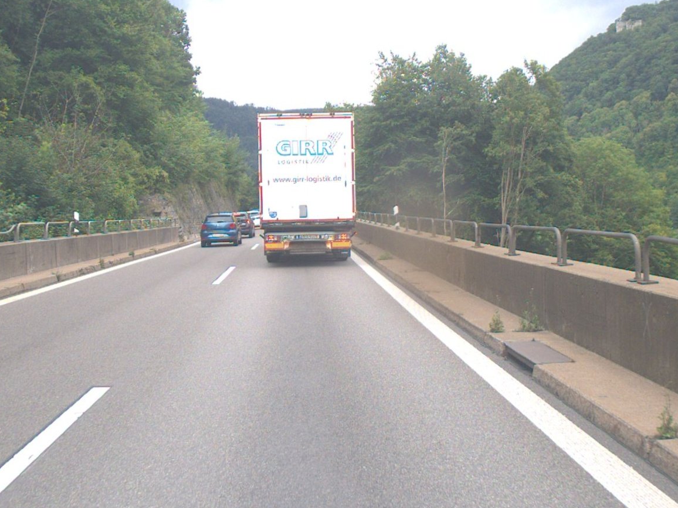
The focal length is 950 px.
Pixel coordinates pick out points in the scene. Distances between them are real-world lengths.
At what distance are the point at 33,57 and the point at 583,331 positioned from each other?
47.5m

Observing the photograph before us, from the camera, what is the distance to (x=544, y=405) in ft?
24.8

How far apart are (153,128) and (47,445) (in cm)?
5443

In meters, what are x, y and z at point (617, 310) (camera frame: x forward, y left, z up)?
(8.69, -2.53, -0.48)

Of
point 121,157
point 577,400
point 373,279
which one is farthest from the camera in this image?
point 121,157

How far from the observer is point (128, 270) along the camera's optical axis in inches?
979

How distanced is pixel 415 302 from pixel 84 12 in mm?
40297

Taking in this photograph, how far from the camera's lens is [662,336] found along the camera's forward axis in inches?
300

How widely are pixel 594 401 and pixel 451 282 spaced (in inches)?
413

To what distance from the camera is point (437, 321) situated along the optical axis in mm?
12993

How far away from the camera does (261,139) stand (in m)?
24.2

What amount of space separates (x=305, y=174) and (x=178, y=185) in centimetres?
3687

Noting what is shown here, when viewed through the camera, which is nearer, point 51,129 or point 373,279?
point 373,279

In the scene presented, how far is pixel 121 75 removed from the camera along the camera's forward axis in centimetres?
5403

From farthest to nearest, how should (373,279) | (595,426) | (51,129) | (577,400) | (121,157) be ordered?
(121,157)
(51,129)
(373,279)
(577,400)
(595,426)

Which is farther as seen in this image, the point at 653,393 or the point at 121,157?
the point at 121,157

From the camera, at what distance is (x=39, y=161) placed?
38.1 meters

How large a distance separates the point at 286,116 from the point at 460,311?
41.1 ft

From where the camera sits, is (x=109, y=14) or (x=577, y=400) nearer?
(x=577, y=400)

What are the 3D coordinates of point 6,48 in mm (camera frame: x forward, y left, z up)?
(45191, 16169, 9482)

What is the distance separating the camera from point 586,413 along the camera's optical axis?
7.24 meters

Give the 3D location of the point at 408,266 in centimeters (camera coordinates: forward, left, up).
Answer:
(2208, -162, -28)

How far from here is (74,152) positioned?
41.2 m
